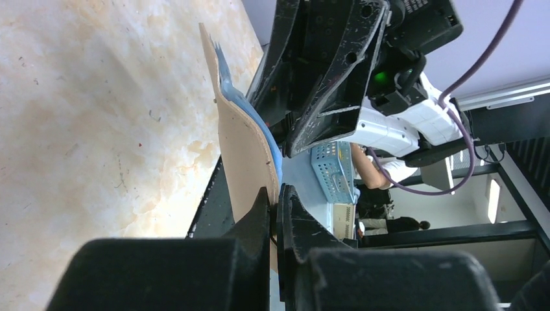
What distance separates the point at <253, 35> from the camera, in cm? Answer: 59.8
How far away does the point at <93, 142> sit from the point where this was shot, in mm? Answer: 216
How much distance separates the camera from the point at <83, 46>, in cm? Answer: 22.3
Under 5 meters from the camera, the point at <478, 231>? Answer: Yes.
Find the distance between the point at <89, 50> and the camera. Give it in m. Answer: 0.227
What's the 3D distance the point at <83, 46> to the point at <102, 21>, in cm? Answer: 3.7
